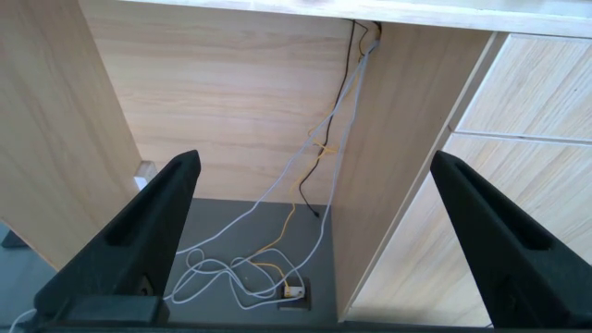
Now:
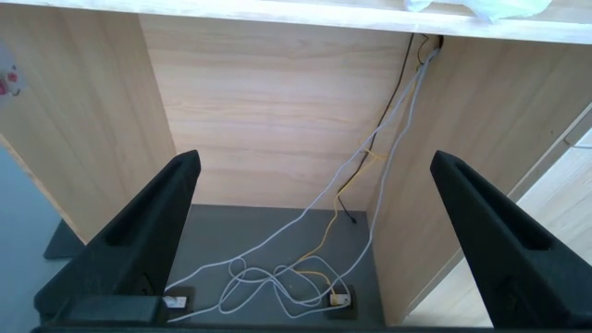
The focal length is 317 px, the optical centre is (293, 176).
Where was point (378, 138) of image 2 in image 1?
[331, 131]
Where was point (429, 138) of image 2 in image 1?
[369, 130]
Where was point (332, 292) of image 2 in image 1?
[285, 284]
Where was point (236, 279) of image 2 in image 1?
[192, 270]
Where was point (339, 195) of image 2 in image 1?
[301, 189]
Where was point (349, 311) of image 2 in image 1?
[302, 303]
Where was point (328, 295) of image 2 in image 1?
[283, 287]
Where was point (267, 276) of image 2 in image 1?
[224, 267]
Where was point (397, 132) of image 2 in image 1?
[350, 125]
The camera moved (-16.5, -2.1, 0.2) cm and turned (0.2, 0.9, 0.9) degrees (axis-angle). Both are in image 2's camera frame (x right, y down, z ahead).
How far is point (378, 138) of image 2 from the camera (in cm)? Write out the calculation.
Match in image 1: (331, 131)
Lens distortion: small
Corrected for the turn = (331, 131) rotated by (-0.2, -0.9, -0.9) degrees = (325, 132)
Shift in x = 325 - 378 = -53 px
Pixels from centre = 325 - 293 = 32 px
Depth = (focal length * move right - pixels from centre * move ahead) / shift = (317 * (-16.5) - 32 * 0.2) / (-53) = (-5230.5 - 6.4) / (-53) = -5236.9 / (-53) = 98.8 cm
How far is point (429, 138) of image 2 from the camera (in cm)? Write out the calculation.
Match in image 1: (369, 130)
Lens distortion: small
Corrected for the turn = (369, 130) rotated by (-0.2, -0.9, -0.9) degrees = (363, 130)
Shift in x = 363 - 429 = -66 px
Pixels from centre = 363 - 293 = 70 px
Depth = (focal length * move right - pixels from centre * move ahead) / shift = (317 * (-16.5) - 70 * 0.2) / (-66) = (-5230.5 - 14) / (-66) = -5244.5 / (-66) = 79.5 cm
